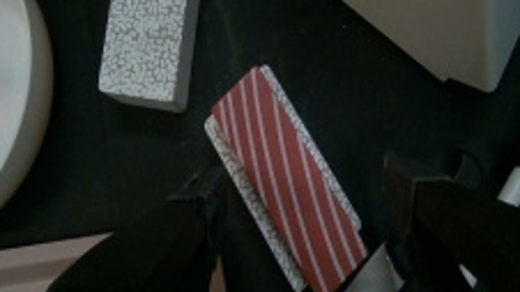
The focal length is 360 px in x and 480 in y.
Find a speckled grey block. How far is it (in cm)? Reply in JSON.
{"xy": [155, 3], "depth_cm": 14.5}
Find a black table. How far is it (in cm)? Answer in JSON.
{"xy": [63, 164], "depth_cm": 15.0}
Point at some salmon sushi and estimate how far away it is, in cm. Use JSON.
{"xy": [284, 178], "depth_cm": 12.6}
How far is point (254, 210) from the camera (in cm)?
13.6
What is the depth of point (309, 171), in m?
0.13
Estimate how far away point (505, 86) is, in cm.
15.3
